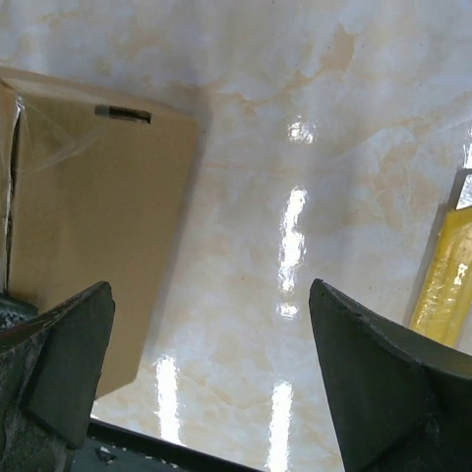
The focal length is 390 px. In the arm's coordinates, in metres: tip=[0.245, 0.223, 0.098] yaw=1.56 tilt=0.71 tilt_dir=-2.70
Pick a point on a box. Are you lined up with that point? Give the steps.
Box: pixel (78, 169)
Spot straight below the gripper: (264, 240)
Offset right in the image ≈ -0.064 m
Offset up in the image ≈ 0.043 m
Image right, in the arm's axes = (cos(yaw), sin(yaw)) = (cos(1.56), sin(1.56)) = (0.011, 1.000)
Image up, in the arm's axes = (-sin(yaw), cos(yaw)) = (-1.000, 0.011)
Move = offset right × image right + offset up × image up = -0.064 × (0.011, 1.000) + 0.043 × (-1.000, 0.011) = (-0.044, -0.064) m
New position = tip + move = (0.245, 0.223) + (-0.044, -0.064) = (0.201, 0.159) m
Length of the move = √((-0.044)² + (-0.064)²) = 0.078 m
Lined up (within 0.02 m)? 0.078 ≥ 0.02, so no
